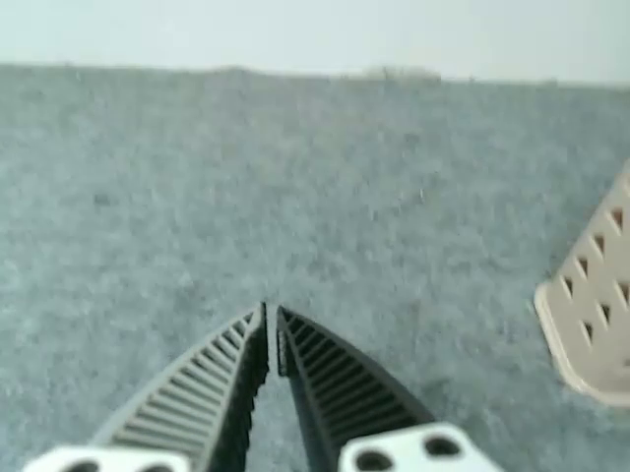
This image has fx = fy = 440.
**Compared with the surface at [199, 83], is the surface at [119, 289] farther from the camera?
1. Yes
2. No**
2. No

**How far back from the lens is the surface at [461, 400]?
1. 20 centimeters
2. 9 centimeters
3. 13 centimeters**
1. 20 centimeters

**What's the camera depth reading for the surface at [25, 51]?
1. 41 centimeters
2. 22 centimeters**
1. 41 centimeters

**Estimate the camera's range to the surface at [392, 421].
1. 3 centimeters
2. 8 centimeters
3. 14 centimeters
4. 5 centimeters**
2. 8 centimeters

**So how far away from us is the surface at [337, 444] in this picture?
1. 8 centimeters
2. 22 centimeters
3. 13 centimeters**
1. 8 centimeters

